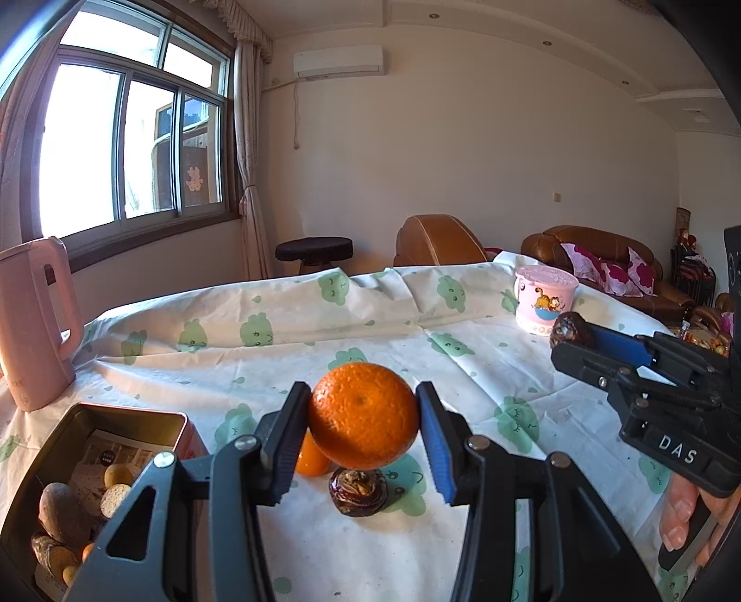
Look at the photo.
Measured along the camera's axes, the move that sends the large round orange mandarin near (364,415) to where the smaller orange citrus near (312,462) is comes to 33 mm left, 61 mm down and 70 mm forward.
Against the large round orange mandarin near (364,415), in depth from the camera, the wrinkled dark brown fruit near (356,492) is farther.
